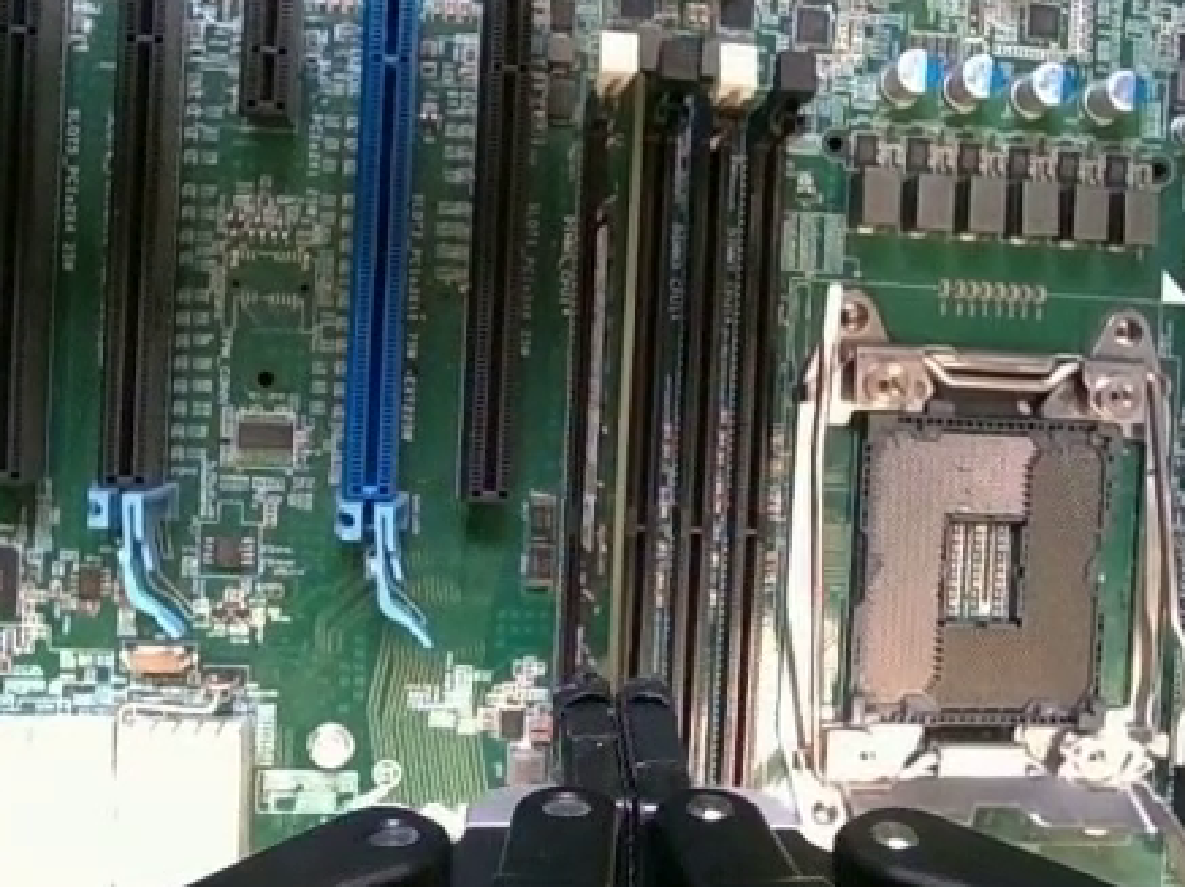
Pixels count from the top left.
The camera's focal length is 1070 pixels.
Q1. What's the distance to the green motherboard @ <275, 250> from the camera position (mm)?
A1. 190

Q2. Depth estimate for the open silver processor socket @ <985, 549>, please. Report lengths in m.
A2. 0.20

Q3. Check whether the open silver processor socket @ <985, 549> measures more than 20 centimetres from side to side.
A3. No.

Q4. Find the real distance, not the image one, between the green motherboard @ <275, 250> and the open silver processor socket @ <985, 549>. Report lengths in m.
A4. 0.14

